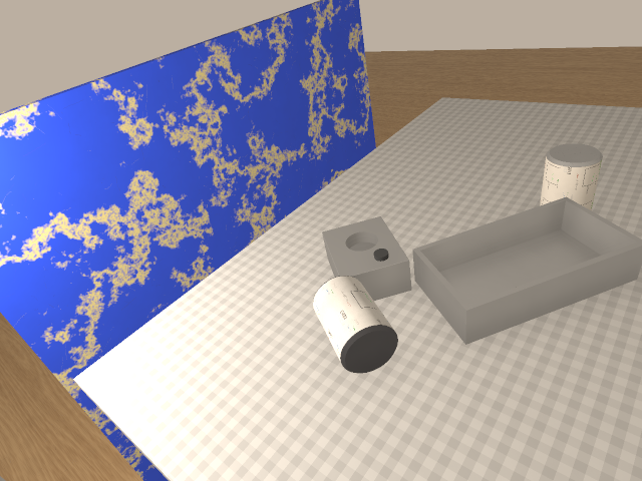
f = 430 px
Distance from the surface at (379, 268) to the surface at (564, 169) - 12.3 inches
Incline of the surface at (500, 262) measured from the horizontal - 0 degrees
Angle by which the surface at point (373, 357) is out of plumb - 0 degrees
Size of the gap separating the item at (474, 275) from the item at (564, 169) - 0.3 inches
